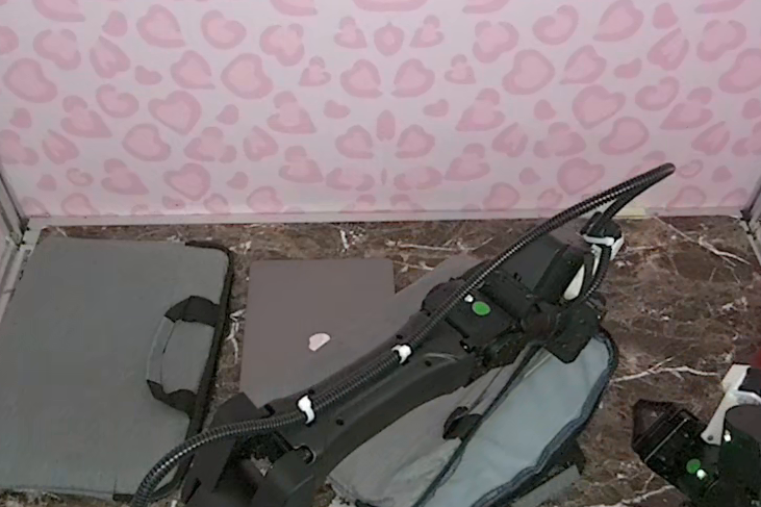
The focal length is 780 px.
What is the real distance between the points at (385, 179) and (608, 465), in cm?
53.8
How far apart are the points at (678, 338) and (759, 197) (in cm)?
32.2
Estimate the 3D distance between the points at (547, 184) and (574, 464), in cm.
47.8
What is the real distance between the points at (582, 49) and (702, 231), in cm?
36.9
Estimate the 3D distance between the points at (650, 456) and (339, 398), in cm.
36.3
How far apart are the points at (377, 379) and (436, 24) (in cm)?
60.5
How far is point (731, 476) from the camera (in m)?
0.67
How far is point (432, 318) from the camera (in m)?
0.65
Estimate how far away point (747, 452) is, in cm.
63.3
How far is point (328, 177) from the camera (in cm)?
122.5
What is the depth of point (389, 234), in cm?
121.8
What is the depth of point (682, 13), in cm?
101.5
